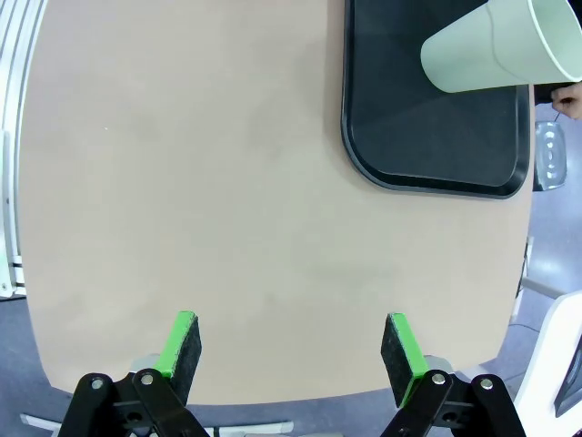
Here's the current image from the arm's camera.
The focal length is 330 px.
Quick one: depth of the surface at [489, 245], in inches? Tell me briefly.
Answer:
The depth of the surface at [489, 245] is 14.3 in.
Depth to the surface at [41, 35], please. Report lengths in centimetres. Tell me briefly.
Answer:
From the lens, the surface at [41, 35] is about 21.9 cm away.
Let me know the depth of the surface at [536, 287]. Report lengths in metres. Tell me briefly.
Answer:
In this image, the depth of the surface at [536, 287] is roughly 1.384 m.
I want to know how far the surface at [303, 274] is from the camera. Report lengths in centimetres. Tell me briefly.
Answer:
Seen from the camera, the surface at [303, 274] lies at a depth of 31.6 cm.
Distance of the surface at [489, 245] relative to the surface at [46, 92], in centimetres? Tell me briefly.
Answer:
Taking depth into account, the surface at [46, 92] and the surface at [489, 245] are 52.3 cm apart.
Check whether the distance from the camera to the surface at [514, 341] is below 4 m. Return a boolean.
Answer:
true
